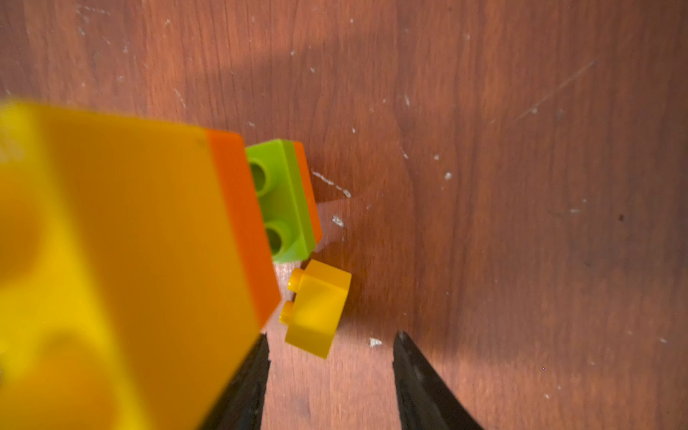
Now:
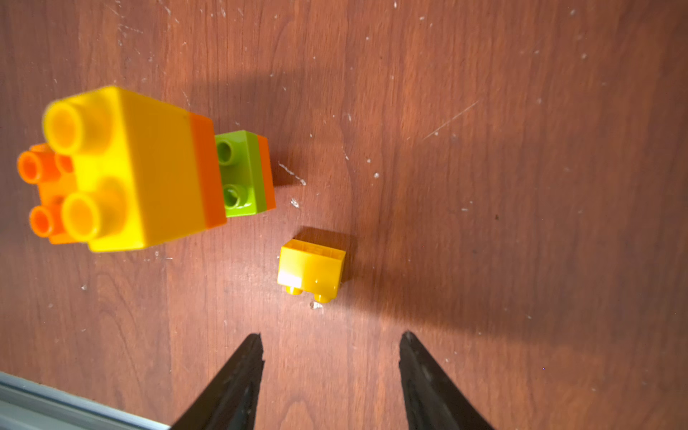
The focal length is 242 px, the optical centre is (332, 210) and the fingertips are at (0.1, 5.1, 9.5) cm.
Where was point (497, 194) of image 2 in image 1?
[623, 187]
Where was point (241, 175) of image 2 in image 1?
[280, 205]
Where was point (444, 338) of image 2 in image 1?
[544, 371]
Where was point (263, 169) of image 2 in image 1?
[305, 190]
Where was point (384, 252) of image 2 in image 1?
[462, 273]
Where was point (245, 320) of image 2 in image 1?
[285, 363]
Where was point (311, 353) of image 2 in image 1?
[370, 396]
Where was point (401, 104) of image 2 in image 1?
[482, 74]
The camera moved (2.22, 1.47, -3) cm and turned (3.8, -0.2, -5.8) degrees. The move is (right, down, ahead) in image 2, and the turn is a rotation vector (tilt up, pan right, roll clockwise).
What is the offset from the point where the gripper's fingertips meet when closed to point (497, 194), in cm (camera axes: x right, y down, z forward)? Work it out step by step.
In image 1: (623, 187)
Lens distortion: small
Without the rotation = (623, 187) rotated by (-3.8, 0.2, 5.8) degrees = (625, 233)
Parallax in x = 625 - 497 = 128 px
Pixels from centre = 625 - 332 = 293 px
Depth = (focal length * move right - pixels from centre * move ahead) / parallax = (242 * 2.22 - 293 * (-3)) / 128 = (537.24 - (-879)) / 128 = 1416.24 / 128 = 11.1 cm
Right of the camera = (x - centre x) * depth / focal length = (497 - 332) * 11.1 / 242 = 7.6 cm
Down from the camera = (y - centre y) * depth / focal length = (194 - 210) * 11.1 / 242 = -0.7 cm
Offset = (right, down, depth) - fingertips = (7.6, -0.7, 11.1) - (0.1, 5.1, 9.5) = (7.5, -5.8, 1.6) cm
Between the fingers? no
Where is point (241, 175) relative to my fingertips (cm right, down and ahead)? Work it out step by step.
In image 1: (280, 205)
Lens distortion: small
Without the rotation = (280, 205) rotated by (-3.8, 0.2, 5.8) degrees = (281, 216)
Parallax in y = 216 - 175 = 41 px
Pixels from centre = 216 - 210 = 6 px
Depth = (focal length * move down - pixels from centre * move ahead) / parallax = (242 * 1.47 - 6 * (-3)) / 41 = (355.74 - (-18)) / 41 = 373.74 / 41 = 9.1 cm
Right of the camera = (x - centre x) * depth / focal length = (241 - 332) * 9.1 / 242 = -3.4 cm
Down from the camera = (y - centre y) * depth / focal length = (175 - 210) * 9.1 / 242 = -1.3 cm
Offset = (right, down, depth) - fingertips = (-3.4, -1.3, 9.1) - (0.1, 5.1, 9.5) = (-3.5, -6.4, -0.4) cm
Between the fingers? no
